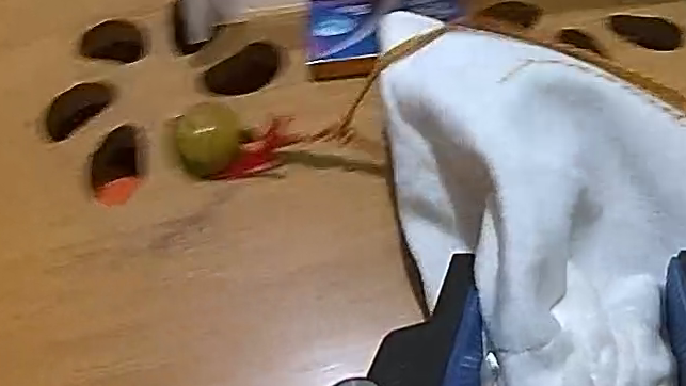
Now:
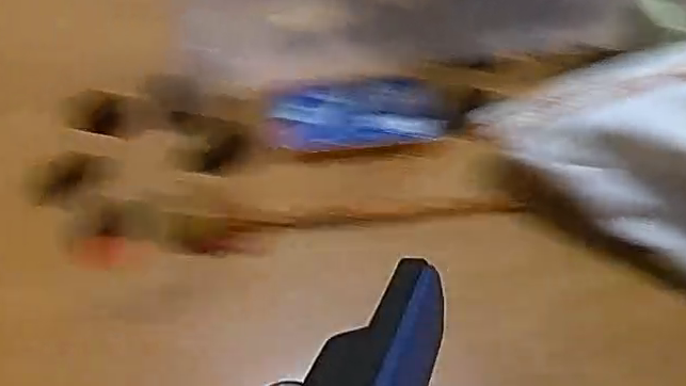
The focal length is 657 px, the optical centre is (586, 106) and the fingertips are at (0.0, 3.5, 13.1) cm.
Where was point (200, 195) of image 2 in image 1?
[219, 121]
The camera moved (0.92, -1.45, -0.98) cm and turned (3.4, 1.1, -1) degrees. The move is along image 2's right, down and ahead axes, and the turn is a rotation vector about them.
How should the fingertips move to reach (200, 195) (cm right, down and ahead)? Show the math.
Same point in image 1: (219, 121)
Lens distortion: too large to triangulate
Estimated depth ≈ 17.1 cm
Right of the camera ≈ -11.6 cm
Down from the camera ≈ 2.7 cm
From the fingertips = (right, down, depth) - fingertips = (-11.6, 2.7, 17.1) - (0.0, 3.5, 13.1) = (-11.6, -0.8, 4.0) cm
Would closing now pinch that exact spot? no
